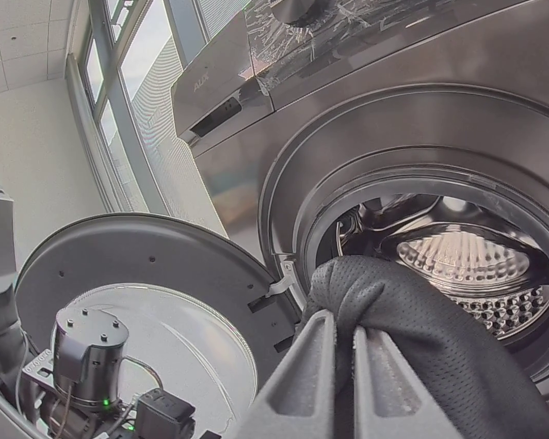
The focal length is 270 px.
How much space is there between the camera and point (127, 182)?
2.968 meters

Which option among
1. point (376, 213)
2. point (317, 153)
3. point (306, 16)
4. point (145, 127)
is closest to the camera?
point (306, 16)

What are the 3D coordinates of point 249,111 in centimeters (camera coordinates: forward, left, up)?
(28.5, 3.1, 11.8)

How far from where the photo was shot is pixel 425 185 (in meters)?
0.193

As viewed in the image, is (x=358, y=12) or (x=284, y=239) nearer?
(x=358, y=12)

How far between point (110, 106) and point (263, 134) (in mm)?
2874

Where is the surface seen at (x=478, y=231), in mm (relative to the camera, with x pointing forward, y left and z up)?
(436, -396, -38)

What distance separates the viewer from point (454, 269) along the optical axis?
0.505 m

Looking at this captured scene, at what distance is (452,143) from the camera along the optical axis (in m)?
0.166

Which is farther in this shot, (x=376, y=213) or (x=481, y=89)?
(x=376, y=213)

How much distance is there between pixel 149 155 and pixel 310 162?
2463 mm

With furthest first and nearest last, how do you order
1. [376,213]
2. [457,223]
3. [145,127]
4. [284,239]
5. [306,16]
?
1. [145,127]
2. [376,213]
3. [457,223]
4. [284,239]
5. [306,16]

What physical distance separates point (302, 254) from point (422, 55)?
0.884ft

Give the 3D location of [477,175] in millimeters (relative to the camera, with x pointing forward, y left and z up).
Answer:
(163, -151, 29)

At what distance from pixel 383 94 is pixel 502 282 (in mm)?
527

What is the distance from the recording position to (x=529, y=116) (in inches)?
4.54

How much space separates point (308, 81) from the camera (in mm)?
217

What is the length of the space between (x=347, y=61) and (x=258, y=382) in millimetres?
431

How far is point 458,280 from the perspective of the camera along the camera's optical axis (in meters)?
0.502

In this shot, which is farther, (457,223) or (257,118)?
(457,223)

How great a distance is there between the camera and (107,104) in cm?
270.2

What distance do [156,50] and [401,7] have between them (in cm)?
206.7

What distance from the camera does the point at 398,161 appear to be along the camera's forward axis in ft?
0.672
